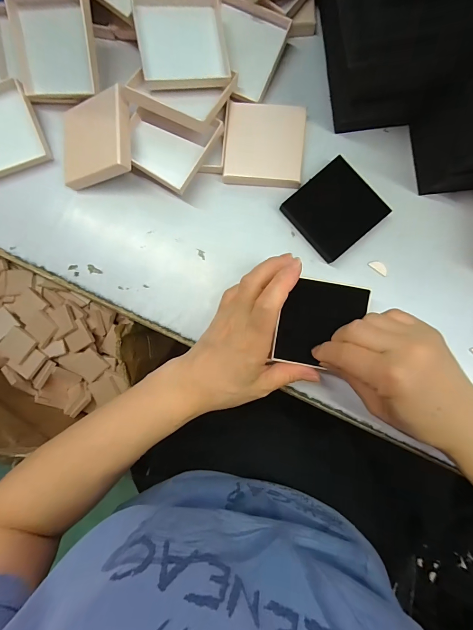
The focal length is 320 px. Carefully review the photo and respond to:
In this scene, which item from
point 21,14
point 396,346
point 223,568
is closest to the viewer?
point 223,568

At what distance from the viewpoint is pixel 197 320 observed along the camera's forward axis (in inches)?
11.88

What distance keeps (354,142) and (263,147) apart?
91mm

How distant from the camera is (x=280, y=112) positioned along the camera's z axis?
295mm

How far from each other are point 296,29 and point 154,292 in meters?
0.291

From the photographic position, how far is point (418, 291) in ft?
0.966

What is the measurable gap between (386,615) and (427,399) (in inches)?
5.03

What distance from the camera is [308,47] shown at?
0.990 ft

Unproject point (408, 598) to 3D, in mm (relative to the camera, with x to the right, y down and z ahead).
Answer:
(311, 510, 579)

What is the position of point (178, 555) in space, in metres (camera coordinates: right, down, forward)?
(-0.032, 0.134, 0.181)

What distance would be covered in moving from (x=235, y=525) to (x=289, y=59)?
0.407 metres

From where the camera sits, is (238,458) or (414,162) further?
(238,458)

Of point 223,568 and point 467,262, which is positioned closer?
point 223,568

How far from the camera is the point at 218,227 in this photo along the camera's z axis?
1.012 feet

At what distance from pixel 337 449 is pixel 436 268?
222 millimetres

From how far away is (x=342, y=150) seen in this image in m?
0.303

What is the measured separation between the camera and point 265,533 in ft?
0.682

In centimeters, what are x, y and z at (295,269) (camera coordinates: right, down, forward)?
(4.2, -3.2, 22.2)

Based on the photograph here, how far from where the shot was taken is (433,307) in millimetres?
293

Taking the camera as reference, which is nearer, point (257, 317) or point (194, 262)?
point (257, 317)

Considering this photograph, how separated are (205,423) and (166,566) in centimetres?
19.7

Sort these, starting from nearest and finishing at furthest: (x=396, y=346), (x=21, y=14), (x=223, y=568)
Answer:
(x=223, y=568) < (x=396, y=346) < (x=21, y=14)

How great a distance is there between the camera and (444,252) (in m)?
0.293
